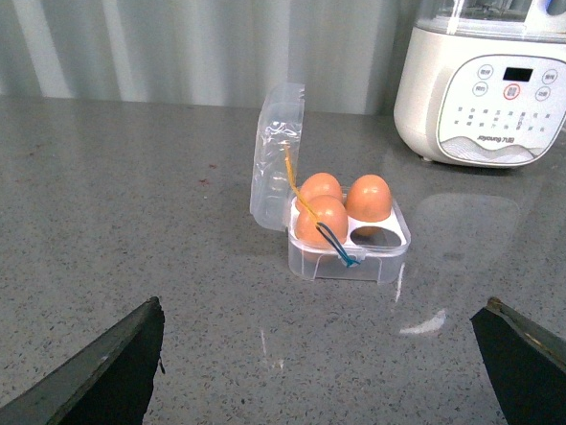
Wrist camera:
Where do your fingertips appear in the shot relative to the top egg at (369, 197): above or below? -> In the shot, the fingertips are below the top egg at (369, 197).
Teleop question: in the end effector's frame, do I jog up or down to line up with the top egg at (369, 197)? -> Shift down.
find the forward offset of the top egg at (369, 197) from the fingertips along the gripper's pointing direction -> The top egg at (369, 197): 216 millimeters.
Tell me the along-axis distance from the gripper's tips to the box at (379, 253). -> 169 millimeters ahead.
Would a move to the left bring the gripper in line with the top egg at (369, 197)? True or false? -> False.
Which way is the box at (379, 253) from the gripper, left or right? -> Right, as far as I can tell.
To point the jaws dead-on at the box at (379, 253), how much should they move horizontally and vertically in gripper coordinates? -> You'd move 65 millimeters to the right and 93 millimeters down.
